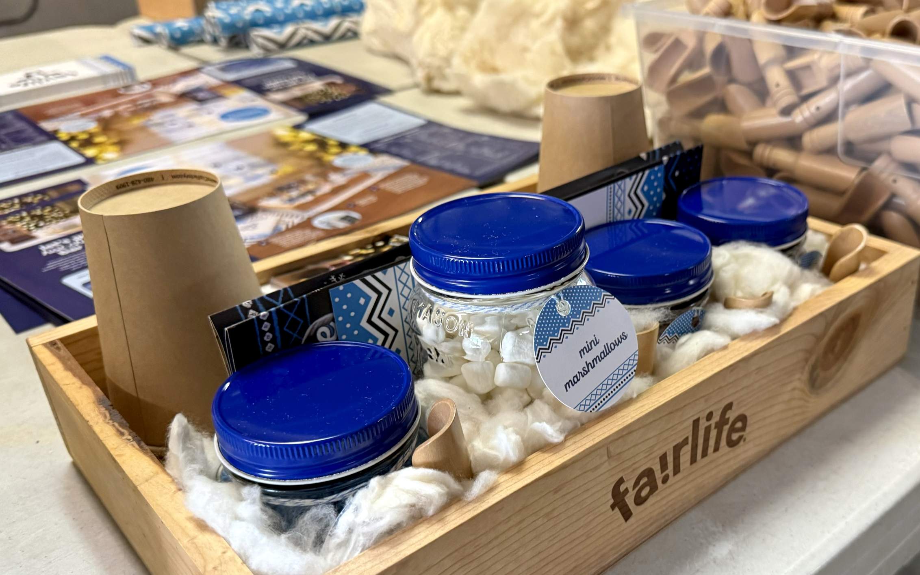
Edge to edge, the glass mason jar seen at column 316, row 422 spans 7.5 cm.
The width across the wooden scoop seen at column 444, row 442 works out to 1.8 cm.
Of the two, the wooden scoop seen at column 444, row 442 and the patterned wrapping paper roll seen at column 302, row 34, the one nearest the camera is the wooden scoop.
